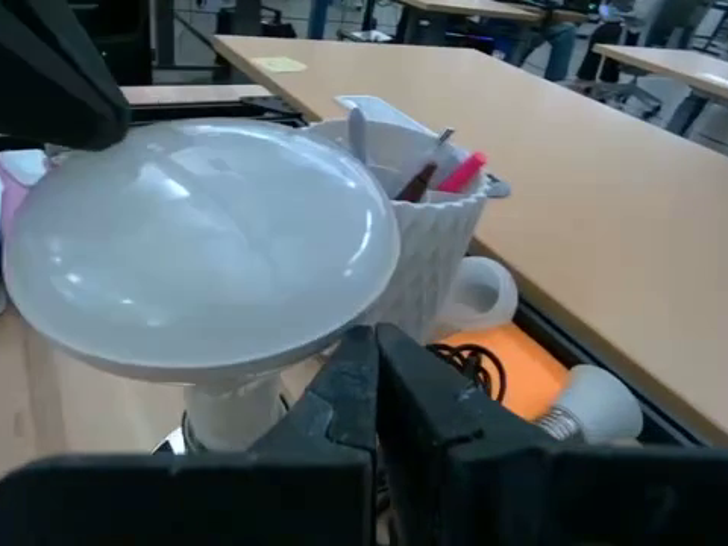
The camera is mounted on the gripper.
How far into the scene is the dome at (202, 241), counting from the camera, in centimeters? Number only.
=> 10.8
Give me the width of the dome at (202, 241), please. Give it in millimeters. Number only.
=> 89
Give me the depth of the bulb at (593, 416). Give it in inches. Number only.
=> 10.7
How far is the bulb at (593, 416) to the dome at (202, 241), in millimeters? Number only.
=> 256
